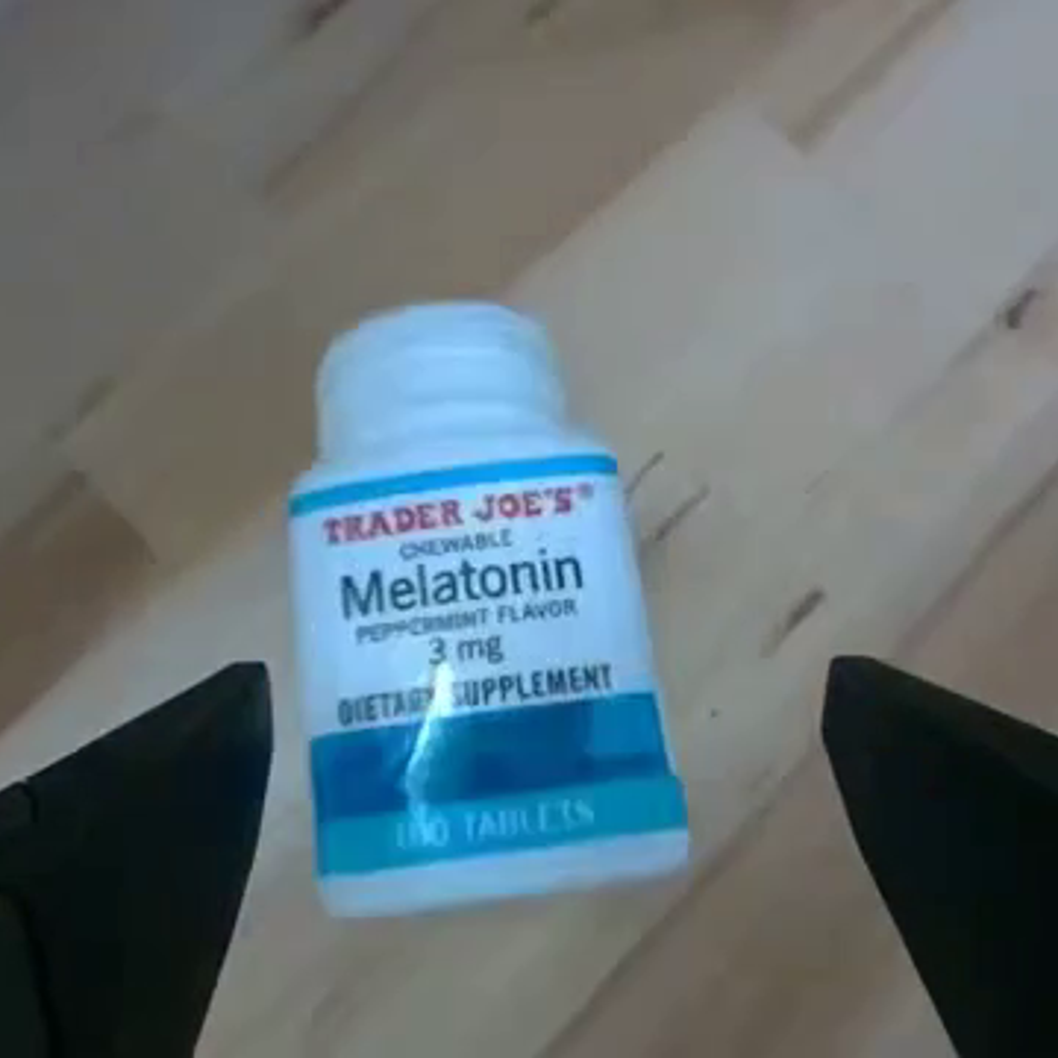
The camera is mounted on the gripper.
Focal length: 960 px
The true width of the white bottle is 0.05 m.
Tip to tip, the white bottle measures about 0.08 m.
